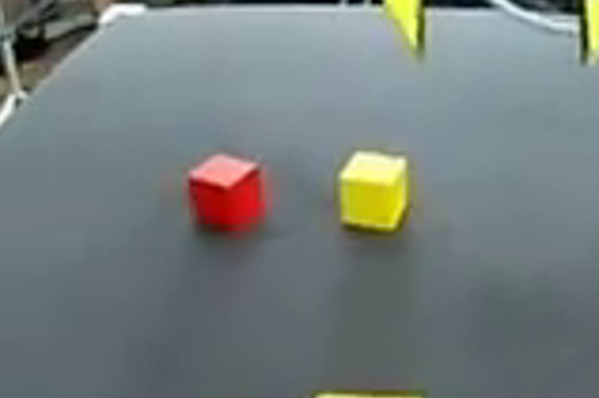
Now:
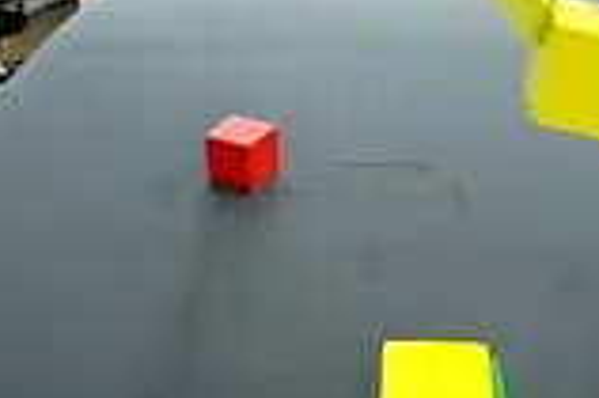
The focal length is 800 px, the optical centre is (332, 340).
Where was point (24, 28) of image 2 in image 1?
[45, 53]
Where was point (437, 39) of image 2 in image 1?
[436, 74]
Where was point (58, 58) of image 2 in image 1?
[56, 94]
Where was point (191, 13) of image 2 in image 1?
[190, 48]
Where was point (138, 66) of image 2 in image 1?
[134, 102]
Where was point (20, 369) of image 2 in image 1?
out of view
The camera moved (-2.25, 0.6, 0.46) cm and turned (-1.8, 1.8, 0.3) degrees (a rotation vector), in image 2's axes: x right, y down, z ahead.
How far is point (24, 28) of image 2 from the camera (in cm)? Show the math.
Match in image 1: (45, 53)
Lens distortion: too large to triangulate
Estimated depth: about 262.6 cm
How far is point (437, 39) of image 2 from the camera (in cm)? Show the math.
Match in image 1: (436, 74)
Lens distortion: too large to triangulate
Estimated depth: about 60.8 cm
